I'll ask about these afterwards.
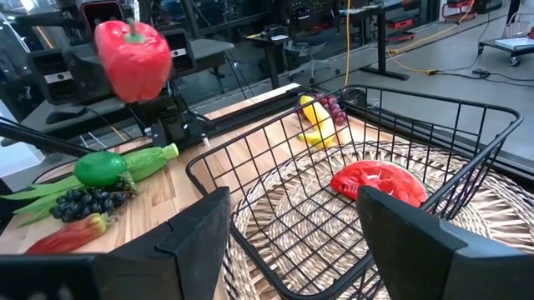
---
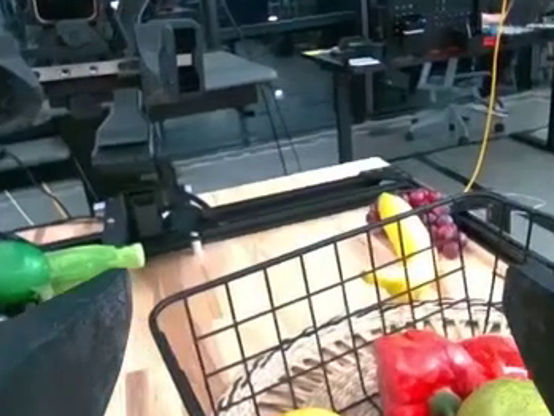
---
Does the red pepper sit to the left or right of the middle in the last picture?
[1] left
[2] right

2

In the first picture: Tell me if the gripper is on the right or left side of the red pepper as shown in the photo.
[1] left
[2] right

2

